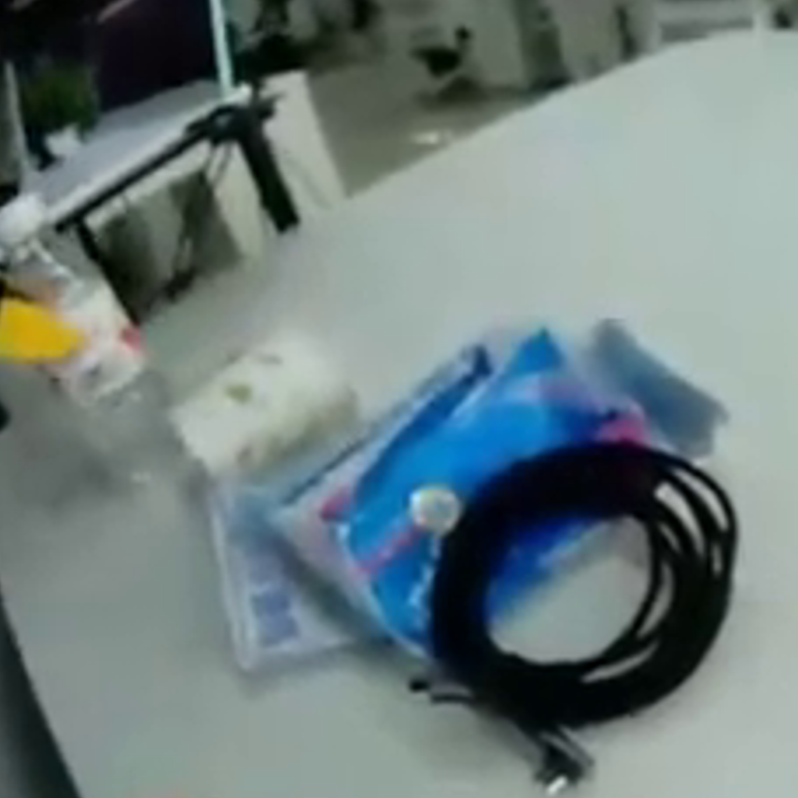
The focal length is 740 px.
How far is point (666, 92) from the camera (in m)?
0.755
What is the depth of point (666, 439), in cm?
28.9
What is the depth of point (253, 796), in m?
0.229
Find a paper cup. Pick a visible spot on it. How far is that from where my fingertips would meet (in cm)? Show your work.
Where the fingertips would meet: at (558, 768), depth ~ 12.8 cm
Paper cup: at (250, 411), depth ~ 34.1 cm
Forward = object depth - fingertip depth = 34.1 - 12.8 = 21.3 cm
Right of the fingertips ~ -12.9 cm
Down from the fingertips ~ -8.2 cm
Distance = sqrt(forward**2 + right**2 + down**2) = sqrt(21.3**2 + (-12.9)**2 + (-8.2)**2) = 26.2 cm
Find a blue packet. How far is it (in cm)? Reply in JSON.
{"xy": [393, 498], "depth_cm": 28.0}
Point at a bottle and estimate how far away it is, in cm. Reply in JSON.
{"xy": [78, 348], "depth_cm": 32.8}
